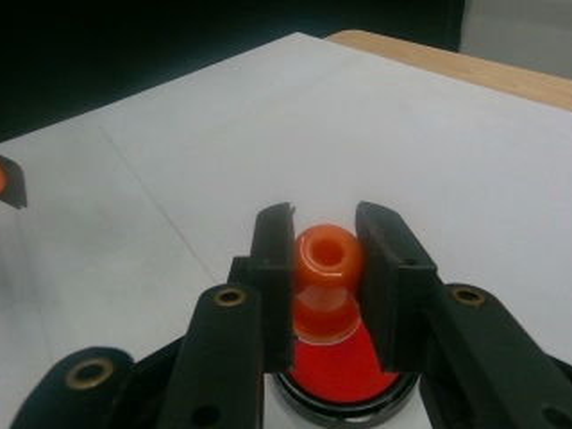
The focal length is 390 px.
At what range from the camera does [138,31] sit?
513 mm

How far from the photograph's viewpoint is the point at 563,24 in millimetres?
1301

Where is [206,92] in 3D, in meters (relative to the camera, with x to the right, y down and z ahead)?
(-0.087, -0.134, 0.425)

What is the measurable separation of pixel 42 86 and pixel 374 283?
1.669 feet

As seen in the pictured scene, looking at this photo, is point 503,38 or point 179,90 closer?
point 179,90

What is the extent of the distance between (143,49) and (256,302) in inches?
21.39

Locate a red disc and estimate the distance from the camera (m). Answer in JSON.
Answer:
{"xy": [344, 374], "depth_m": 0.162}

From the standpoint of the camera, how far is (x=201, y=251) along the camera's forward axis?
24.6 cm

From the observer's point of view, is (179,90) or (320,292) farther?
(179,90)

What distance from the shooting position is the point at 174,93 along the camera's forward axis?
1.422 feet

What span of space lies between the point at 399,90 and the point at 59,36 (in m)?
0.398

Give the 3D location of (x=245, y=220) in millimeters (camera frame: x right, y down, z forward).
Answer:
(-27, 4, 262)

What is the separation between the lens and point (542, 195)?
238 millimetres

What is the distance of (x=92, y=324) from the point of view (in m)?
0.216

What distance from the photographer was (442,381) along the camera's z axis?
0.068 m

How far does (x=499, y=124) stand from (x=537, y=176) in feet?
0.224

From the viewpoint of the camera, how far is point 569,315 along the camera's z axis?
0.178 m

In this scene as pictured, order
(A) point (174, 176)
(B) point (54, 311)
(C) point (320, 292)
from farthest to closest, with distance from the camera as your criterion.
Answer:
(A) point (174, 176) → (B) point (54, 311) → (C) point (320, 292)
